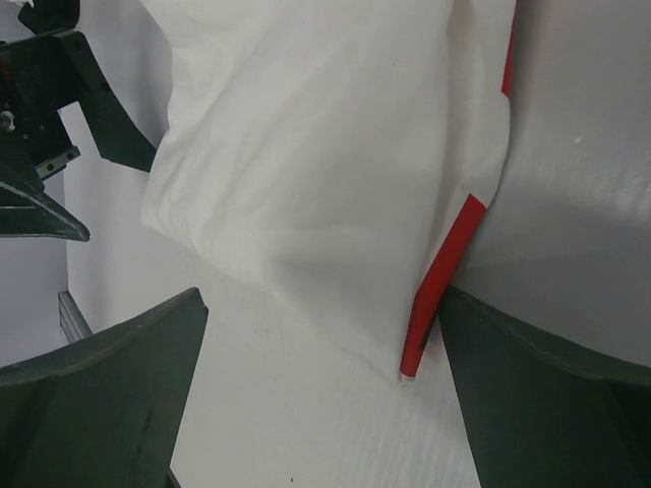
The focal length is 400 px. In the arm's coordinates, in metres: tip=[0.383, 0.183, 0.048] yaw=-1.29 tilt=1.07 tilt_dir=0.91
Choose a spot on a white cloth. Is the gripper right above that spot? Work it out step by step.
White cloth: pixel (329, 121)
Going straight down, the gripper lands at: (352, 290)
Offset right in the image ≈ -0.008 m
Offset up in the image ≈ 0.067 m
Image right, in the arm's axes = (cos(yaw), sin(yaw)) = (cos(-1.29), sin(-1.29)) = (0.277, -0.961)
Image up, in the arm's axes = (-sin(yaw), cos(yaw)) = (0.961, 0.277)
Move = offset right * image right + offset up * image up = -0.008 * (0.277, -0.961) + 0.067 * (0.961, 0.277) = (0.062, 0.026) m
Goal = tip + move = (0.383, 0.183) + (0.062, 0.026) = (0.445, 0.209) m
Distance to move = sqrt(0.062^2 + 0.026^2) = 0.067 m
Lined up (within 0.02 m)? 0.067 >= 0.02, so no
